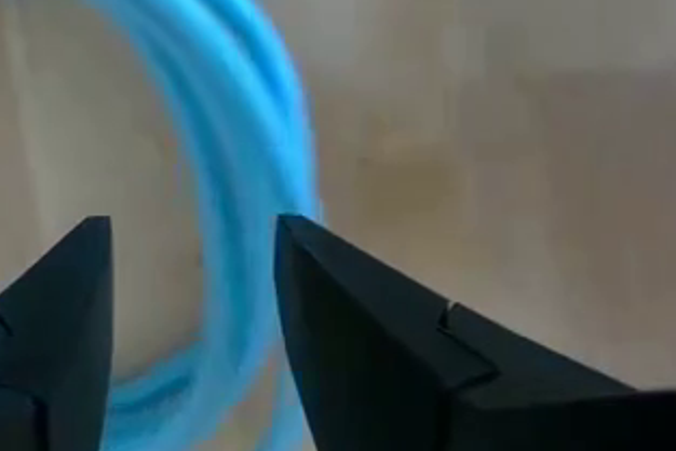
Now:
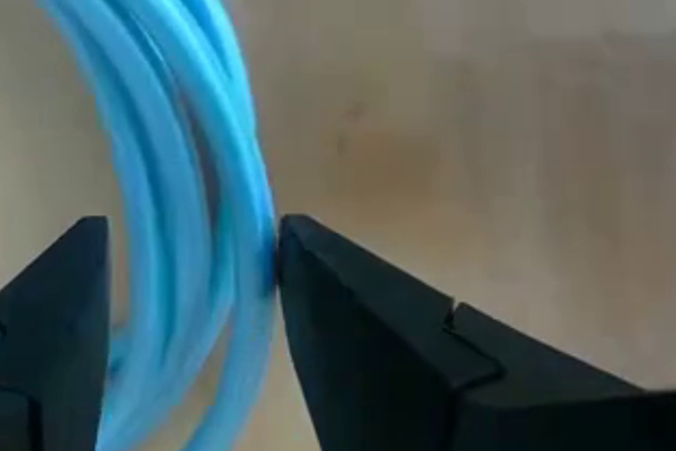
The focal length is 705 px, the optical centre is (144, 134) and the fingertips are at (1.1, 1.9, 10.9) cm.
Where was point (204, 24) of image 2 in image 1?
[259, 60]
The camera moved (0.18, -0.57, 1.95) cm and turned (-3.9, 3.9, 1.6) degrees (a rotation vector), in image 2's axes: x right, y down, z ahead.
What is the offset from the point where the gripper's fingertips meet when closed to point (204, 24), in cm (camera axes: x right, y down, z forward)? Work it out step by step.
In image 1: (259, 60)
Lens distortion: small
With the camera's turn undone = (259, 60) rotated by (3.9, -3.9, -1.6) degrees = (208, 9)
Shift in y = 9 - 24 = -15 px
Pixels from centre = 9 - 134 = -125 px
Depth = (focal length × move down - pixels from centre × move ahead) / shift = (705 × (-0.57) - (-125) × 1.95) / (-15) = (-401.85 - (-243.75)) / (-15) = -158.1 / (-15) = 10.5 cm
Right of the camera = (x - centre x) × depth / focal length = (204 - 144) × 10.5 / 705 = 0.9 cm
Down from the camera = (y - centre y) × depth / focal length = (24 - 134) × 10.5 / 705 = -1.6 cm
From the fingertips = (right, down, depth) - fingertips = (0.9, -1.6, 10.5) - (1.1, 1.9, 10.9) = (-0.2, -3.5, -0.4) cm
If I closed now, would that point be between the fingertips? no
